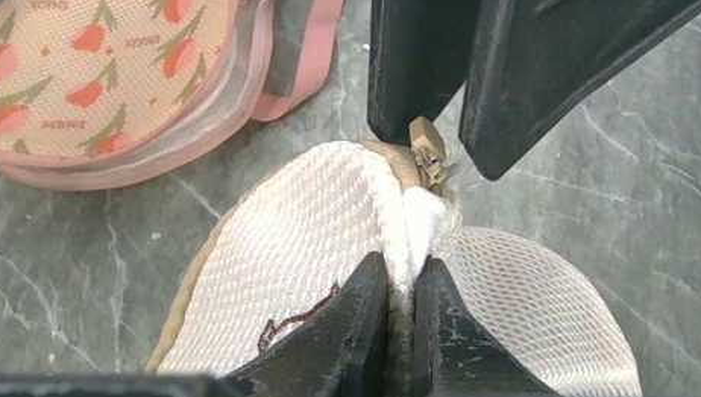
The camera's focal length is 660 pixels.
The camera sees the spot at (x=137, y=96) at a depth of 416 millimeters.
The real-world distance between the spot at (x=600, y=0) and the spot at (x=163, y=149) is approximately 302 millimeters.
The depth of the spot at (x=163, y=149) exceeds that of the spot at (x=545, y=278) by 140 millimeters.
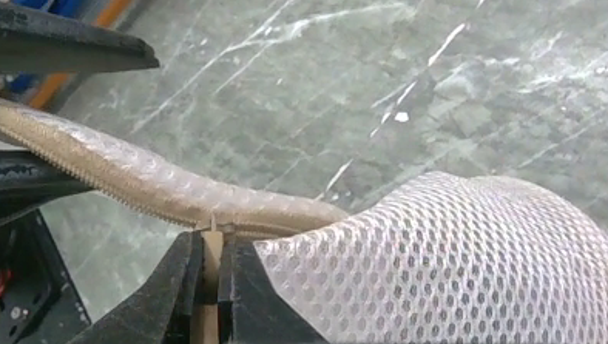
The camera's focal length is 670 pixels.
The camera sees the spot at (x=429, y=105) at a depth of 386 millimeters.
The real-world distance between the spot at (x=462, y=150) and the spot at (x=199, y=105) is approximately 219 millimeters.
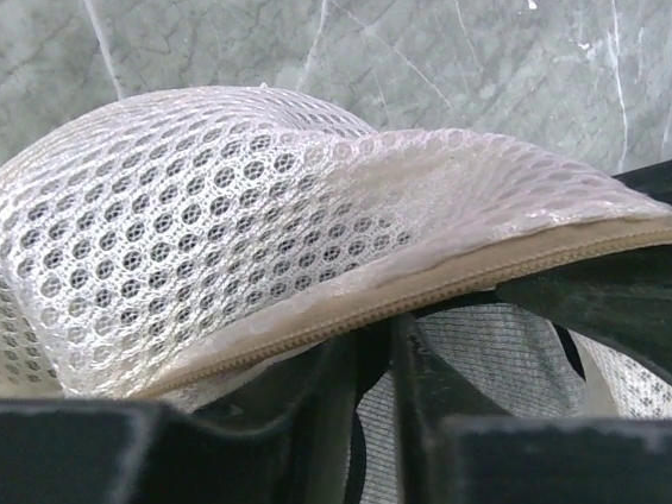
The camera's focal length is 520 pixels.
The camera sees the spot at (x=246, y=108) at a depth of 113 millimeters.
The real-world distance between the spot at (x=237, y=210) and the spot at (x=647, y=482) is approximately 82 millimeters.
